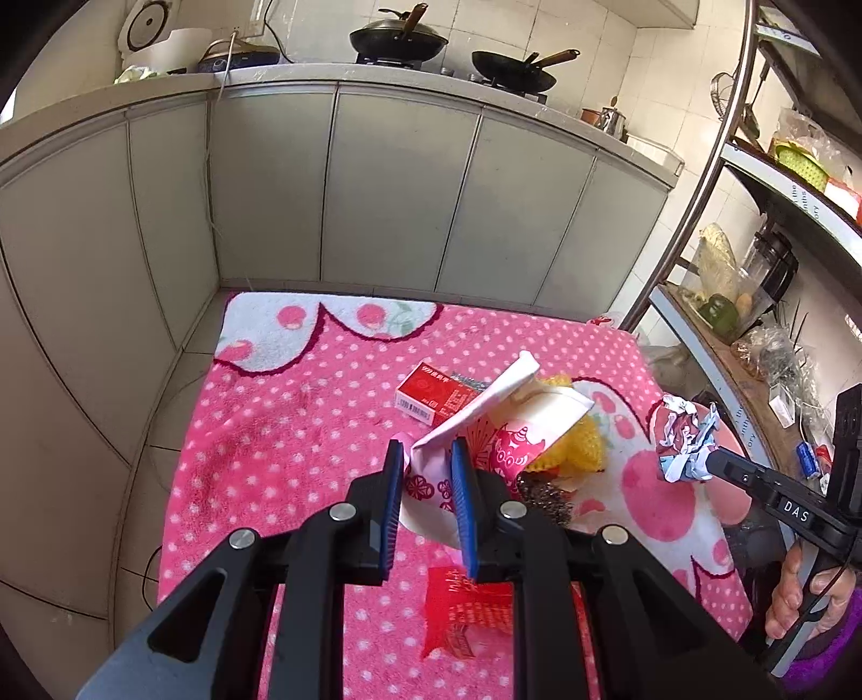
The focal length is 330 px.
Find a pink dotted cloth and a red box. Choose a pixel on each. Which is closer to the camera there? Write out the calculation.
Pink dotted cloth: at (276, 443), depth ≈ 22.5 cm
Red box: at (432, 397), depth ≈ 25.0 cm
Depths: 22.5 < 25.0
Closer: pink dotted cloth
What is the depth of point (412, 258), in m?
1.042
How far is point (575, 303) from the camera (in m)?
1.256
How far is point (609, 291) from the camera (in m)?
1.213
